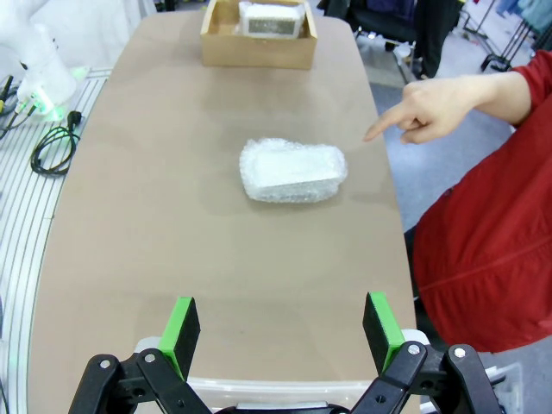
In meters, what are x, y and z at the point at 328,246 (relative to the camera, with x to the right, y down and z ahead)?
(0.079, 0.050, 0.475)

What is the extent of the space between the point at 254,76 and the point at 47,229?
0.576 meters

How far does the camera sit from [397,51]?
7.360 feet

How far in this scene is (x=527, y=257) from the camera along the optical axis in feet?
1.141

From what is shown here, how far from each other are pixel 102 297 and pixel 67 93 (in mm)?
665

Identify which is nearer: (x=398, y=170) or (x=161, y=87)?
(x=161, y=87)

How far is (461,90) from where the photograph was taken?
36.0 centimetres

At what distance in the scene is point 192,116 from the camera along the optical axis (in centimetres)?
56.6

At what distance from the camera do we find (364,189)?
527 millimetres

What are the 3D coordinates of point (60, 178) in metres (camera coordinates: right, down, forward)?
(-0.522, -0.086, 0.633)

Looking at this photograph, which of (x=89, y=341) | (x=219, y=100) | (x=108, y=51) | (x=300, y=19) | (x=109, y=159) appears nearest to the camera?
(x=89, y=341)

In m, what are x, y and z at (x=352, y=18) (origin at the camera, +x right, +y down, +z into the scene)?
(0.520, -1.334, 1.820)

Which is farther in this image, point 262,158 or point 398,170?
point 398,170

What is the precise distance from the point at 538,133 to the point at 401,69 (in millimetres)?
2122

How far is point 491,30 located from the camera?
111.37 inches

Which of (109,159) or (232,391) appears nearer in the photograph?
(232,391)

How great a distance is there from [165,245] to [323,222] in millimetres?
248

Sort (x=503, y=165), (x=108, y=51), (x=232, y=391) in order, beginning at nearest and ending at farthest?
(x=232, y=391) → (x=503, y=165) → (x=108, y=51)

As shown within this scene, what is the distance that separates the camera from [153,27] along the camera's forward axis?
708 millimetres

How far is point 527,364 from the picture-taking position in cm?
126.1

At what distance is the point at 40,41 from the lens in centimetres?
54.5

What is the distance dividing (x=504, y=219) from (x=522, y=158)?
99 mm

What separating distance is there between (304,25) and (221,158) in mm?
407
